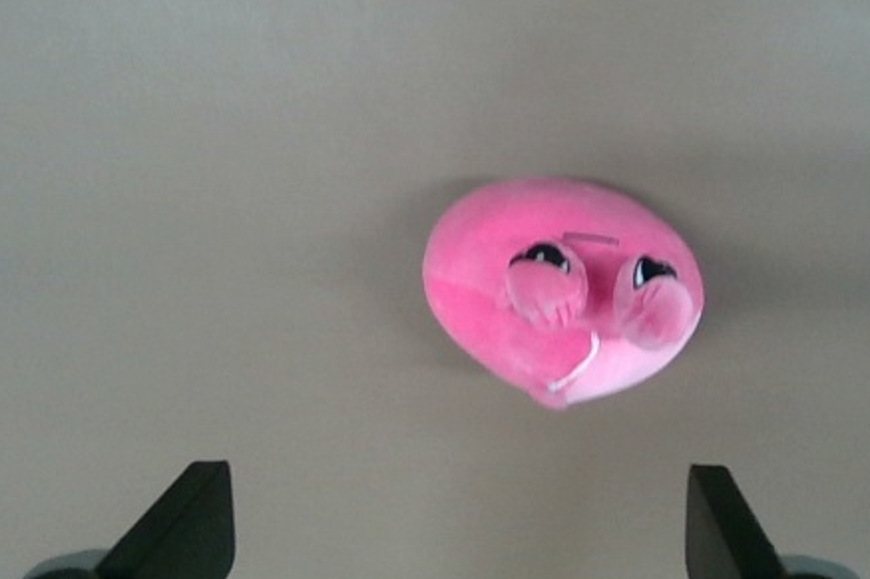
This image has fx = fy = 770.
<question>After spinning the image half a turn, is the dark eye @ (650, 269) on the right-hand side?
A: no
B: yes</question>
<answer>A: no</answer>
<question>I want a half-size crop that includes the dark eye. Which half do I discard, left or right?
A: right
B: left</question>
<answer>B: left</answer>
